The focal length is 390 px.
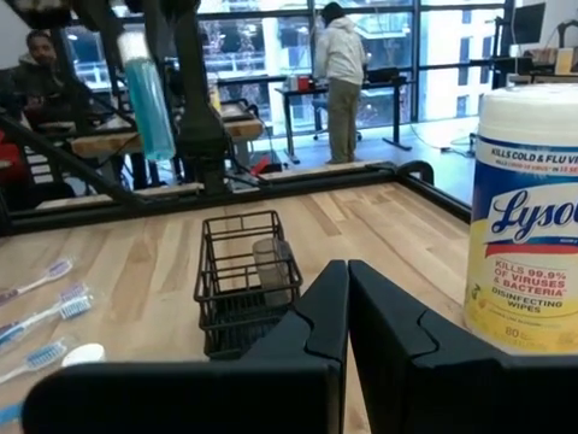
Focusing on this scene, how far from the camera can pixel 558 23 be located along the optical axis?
3.36 metres

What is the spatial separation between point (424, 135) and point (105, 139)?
384.6 cm

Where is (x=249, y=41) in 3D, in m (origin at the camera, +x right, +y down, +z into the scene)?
(-0.424, -1.941, 4.344)

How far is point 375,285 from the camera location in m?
0.09

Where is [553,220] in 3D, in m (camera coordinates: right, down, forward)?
(0.185, 0.002, 0.260)

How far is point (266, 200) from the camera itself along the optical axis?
29.05 inches

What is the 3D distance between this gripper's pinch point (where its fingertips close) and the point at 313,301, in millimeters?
33

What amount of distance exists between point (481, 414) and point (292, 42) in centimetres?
478.8

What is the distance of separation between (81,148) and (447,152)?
3.39 m

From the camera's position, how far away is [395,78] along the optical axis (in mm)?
4275

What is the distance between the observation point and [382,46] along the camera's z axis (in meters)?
4.53

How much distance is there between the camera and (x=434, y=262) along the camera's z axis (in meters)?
0.47

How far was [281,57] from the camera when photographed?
4433mm

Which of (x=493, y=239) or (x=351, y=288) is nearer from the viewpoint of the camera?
(x=351, y=288)

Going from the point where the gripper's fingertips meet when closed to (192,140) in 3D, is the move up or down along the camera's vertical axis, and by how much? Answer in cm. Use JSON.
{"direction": "up", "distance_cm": 14.8}

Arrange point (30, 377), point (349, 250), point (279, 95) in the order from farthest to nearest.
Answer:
1. point (279, 95)
2. point (349, 250)
3. point (30, 377)

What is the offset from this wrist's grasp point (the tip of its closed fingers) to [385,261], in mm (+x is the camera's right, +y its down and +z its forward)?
(106, 38, 383)

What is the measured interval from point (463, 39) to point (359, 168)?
15.358ft

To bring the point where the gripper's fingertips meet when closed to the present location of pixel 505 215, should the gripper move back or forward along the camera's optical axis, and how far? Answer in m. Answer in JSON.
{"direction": "forward", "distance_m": 0.173}

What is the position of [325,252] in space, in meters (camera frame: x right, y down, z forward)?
(0.051, 0.048, 0.529)

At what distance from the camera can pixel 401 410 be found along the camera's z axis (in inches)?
2.54

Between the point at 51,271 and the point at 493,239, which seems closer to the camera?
the point at 493,239

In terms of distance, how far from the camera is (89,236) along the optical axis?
653 mm

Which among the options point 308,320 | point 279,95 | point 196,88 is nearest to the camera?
point 308,320

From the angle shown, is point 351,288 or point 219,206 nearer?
point 351,288

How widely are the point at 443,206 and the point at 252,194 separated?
1.118ft

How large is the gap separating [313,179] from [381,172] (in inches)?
5.45
